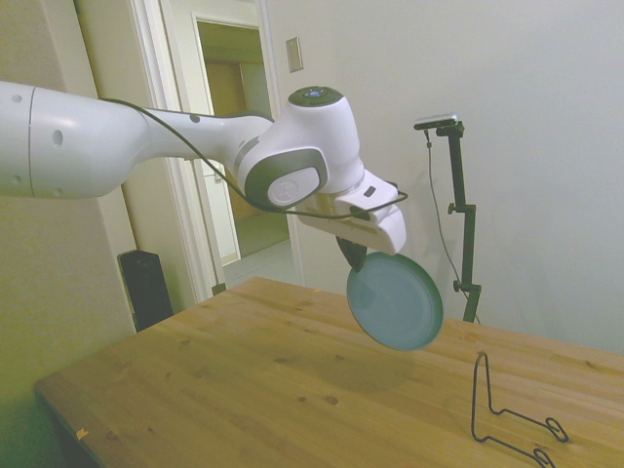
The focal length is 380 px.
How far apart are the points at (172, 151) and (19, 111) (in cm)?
18.8
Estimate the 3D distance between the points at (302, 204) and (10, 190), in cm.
38.8
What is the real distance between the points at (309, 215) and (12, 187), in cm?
40.5
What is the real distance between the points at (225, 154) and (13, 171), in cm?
24.7
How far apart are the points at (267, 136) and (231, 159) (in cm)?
6.9
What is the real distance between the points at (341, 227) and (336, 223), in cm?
1.0
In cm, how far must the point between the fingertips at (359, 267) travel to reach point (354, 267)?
1.6
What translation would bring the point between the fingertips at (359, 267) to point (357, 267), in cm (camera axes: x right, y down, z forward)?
-0.6, -0.2, -1.9
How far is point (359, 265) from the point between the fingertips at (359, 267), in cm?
2.8
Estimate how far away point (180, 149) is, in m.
0.518
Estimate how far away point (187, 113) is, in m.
0.515
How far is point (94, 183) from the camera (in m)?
0.385
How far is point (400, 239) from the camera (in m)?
0.567
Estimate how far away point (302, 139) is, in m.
0.467
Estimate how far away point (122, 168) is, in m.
0.410
